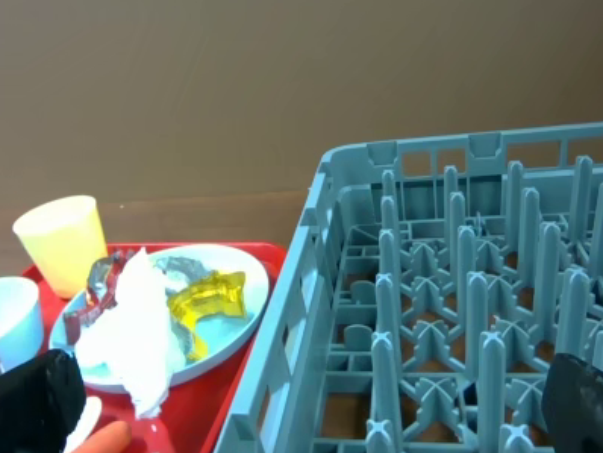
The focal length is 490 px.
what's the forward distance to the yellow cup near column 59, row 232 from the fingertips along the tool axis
12.4 in in the pointing direction.
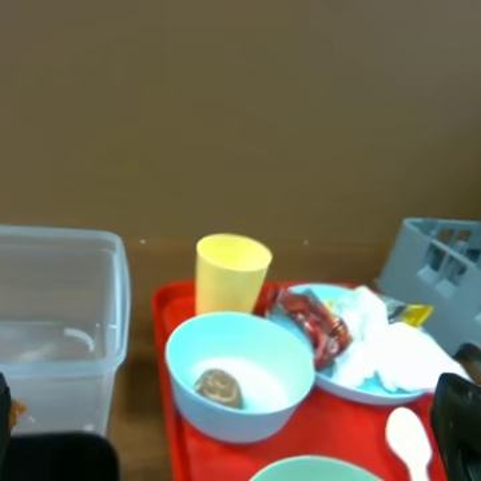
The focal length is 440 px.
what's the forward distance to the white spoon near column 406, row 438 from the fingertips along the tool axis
6.6 in in the pointing direction.
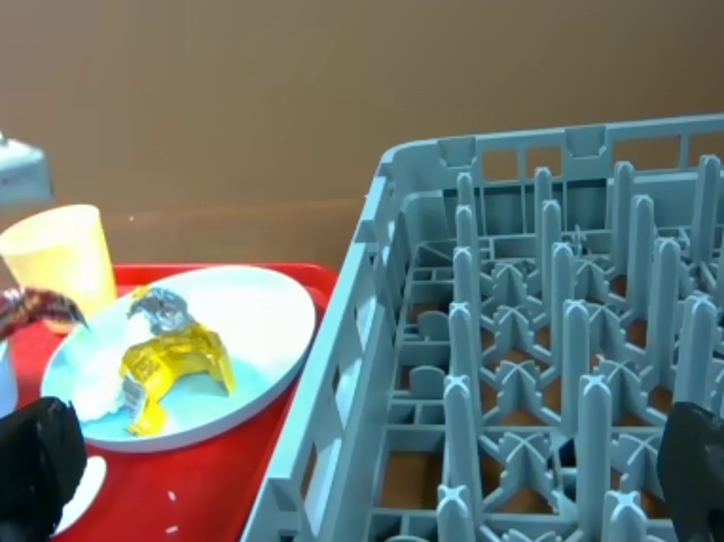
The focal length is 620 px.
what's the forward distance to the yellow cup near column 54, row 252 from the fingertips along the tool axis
12.4 in in the pointing direction.
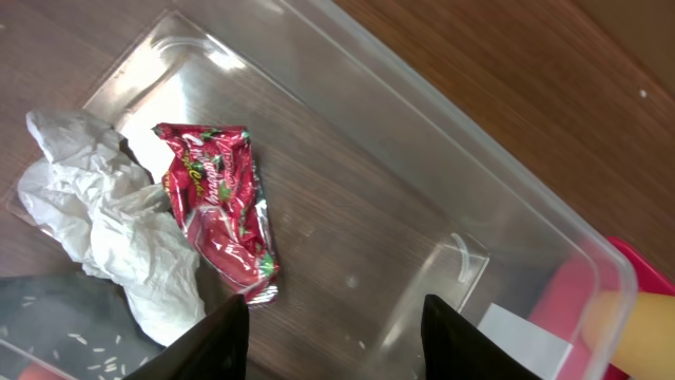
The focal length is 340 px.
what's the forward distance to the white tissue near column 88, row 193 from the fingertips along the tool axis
3.5 in in the pointing direction.
